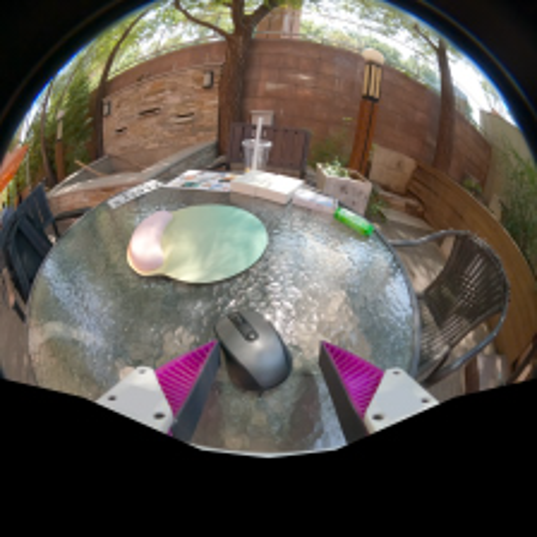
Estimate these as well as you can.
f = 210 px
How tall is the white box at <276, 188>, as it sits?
0.03 metres.
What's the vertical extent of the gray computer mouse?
0.03 metres.
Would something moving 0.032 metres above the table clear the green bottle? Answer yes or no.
Yes.
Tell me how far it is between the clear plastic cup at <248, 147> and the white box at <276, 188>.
0.19 metres.
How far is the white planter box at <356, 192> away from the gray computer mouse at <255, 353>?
1.74 metres.
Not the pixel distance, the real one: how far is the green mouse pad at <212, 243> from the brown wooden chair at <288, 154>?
1.04 metres.
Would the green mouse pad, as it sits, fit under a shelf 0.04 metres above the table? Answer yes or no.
Yes.
